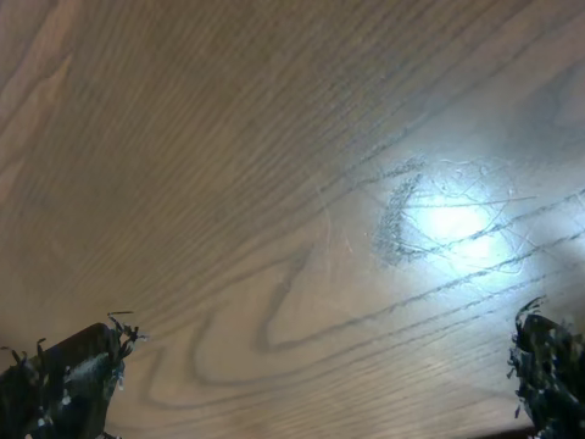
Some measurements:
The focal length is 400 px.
Q1. Estimate the camera's range to the spot at column 400, row 321. (Unit: inches)
A1. Approximately 9.9 inches

Q2. Between the spot at column 333, row 344 and the spot at column 291, row 184, what's closest to the camera?
A2. The spot at column 291, row 184

Q3. What's the camera's distance to the spot at column 379, row 28? (Unit: inches)
A3. Approximately 6.9 inches

Q4. distance from the spot at column 333, row 344 to the spot at column 544, row 159? (Unit: inches)
A4. Approximately 7.1 inches

Q5. Which one is deeper in the image, the spot at column 513, row 420 or the spot at column 544, row 159?
A5. The spot at column 513, row 420

Q6. How distant is the spot at column 513, row 420 from the spot at column 400, row 321? (Unit: inches)
A6. Approximately 4.2 inches

